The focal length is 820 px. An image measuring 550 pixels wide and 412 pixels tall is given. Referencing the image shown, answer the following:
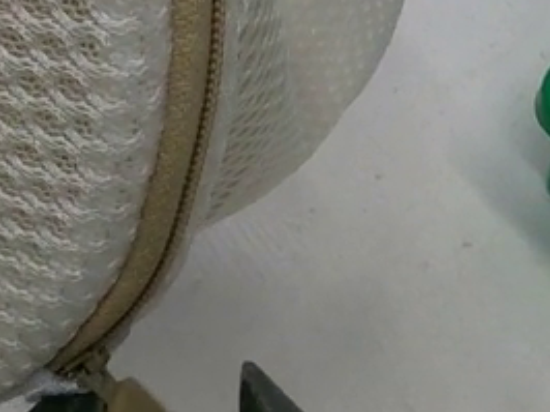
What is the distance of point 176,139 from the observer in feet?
0.347

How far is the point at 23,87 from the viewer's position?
0.320ft

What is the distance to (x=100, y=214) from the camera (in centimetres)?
10.3

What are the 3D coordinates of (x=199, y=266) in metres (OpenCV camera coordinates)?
(-0.030, 0.024, 0.321)

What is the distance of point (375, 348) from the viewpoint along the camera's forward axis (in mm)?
303

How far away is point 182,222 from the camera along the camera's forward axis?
0.112 m

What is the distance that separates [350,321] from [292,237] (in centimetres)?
4.2

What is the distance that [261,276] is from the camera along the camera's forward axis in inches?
12.54

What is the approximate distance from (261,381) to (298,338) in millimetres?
176

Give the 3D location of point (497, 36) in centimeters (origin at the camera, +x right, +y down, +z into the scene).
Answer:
(9.5, -7.3, 37.4)

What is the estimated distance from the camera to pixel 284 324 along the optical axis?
0.308 meters

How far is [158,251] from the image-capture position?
112 millimetres

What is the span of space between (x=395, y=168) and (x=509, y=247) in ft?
0.178

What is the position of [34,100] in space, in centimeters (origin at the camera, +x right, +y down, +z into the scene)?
(-2.9, -1.3, 9.8)

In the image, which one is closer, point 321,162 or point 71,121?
point 71,121

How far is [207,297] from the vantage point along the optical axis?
0.315 metres

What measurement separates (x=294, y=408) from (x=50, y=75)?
0.057 metres

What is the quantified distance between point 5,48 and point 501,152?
27.6cm

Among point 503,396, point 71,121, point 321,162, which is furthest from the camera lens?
point 321,162

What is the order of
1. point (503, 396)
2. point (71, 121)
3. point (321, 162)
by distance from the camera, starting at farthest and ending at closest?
point (321, 162) → point (503, 396) → point (71, 121)

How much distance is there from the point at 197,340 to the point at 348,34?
15.1cm

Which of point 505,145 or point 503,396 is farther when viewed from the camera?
point 505,145
